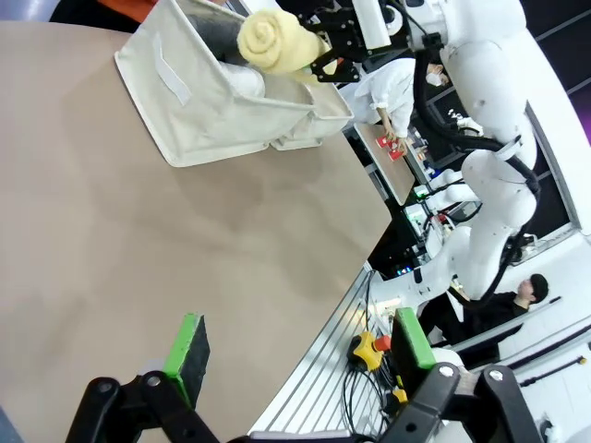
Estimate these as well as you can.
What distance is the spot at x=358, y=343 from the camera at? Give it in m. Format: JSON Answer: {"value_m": 0.836}
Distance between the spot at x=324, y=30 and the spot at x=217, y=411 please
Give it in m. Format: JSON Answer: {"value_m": 0.484}
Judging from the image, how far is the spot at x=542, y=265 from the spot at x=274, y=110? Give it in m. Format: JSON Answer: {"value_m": 4.236}
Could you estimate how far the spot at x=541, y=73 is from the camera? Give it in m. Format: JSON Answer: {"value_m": 2.855}
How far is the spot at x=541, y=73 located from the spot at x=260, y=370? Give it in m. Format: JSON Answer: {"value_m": 4.326}
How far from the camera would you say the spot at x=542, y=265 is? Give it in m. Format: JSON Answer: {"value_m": 3.300}
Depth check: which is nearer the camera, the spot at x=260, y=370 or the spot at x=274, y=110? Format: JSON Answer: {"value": "spot at x=260, y=370"}
